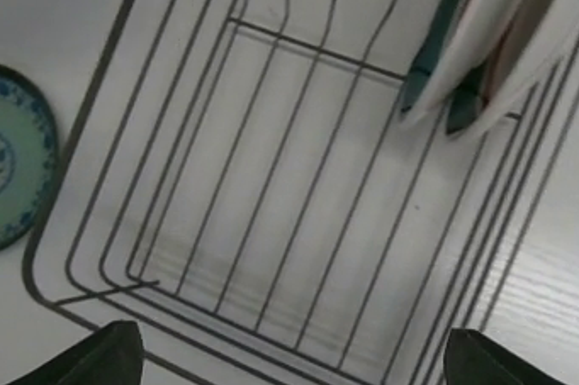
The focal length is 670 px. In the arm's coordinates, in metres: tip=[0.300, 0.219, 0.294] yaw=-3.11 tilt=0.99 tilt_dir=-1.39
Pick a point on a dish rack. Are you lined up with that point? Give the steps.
Dish rack: at (294, 245)
Spot straight below the gripper: (392, 329)
Offset right in the image ≈ -0.066 m
Offset up in the image ≈ 0.058 m
Image right, in the arm's axes = (cos(yaw), sin(yaw)) = (cos(-3.11), sin(-3.11)) = (-1.000, -0.032)
Image up, in the arm's axes = (-sin(yaw), cos(yaw)) = (0.032, -1.000)
Move = offset right × image right + offset up × image up = -0.066 × (-1.000, -0.032) + 0.058 × (0.032, -1.000) = (0.068, -0.056) m
Goal = tip + move = (0.300, 0.219) + (0.068, -0.056) = (0.368, 0.163) m
Length of the move = √(0.068² + (-0.056)²) = 0.088 m
Lined up (within 0.02 m)? 0.088 ≥ 0.02, so no
